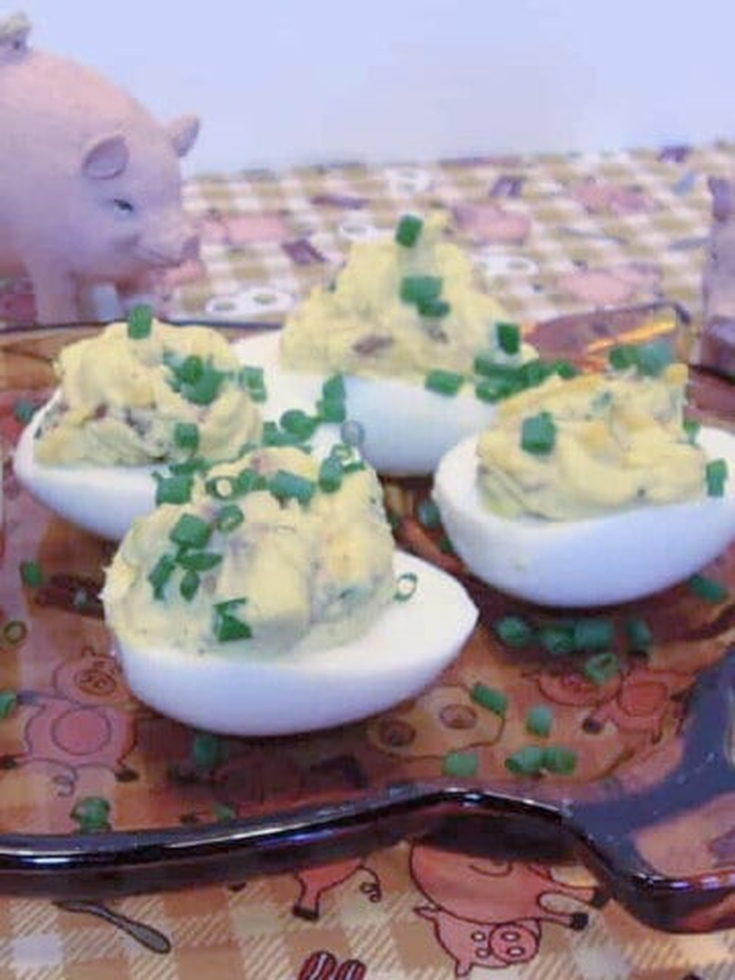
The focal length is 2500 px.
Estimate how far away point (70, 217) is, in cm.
48.7
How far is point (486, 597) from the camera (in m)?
0.421
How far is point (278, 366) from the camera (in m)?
0.452
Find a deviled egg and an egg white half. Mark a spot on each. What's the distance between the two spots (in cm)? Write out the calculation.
Deviled egg: pixel (278, 601), depth ~ 36.7 cm
Egg white half: pixel (311, 674), depth ~ 37.2 cm
Gap across the image ~ 1.2 cm
Depth gap = 37.2 - 36.7 = 0.5 cm
Straight-line distance = sqrt(gap across the image**2 + depth gap**2) = sqrt(1.2**2 + 0.5**2) = 1.3 cm
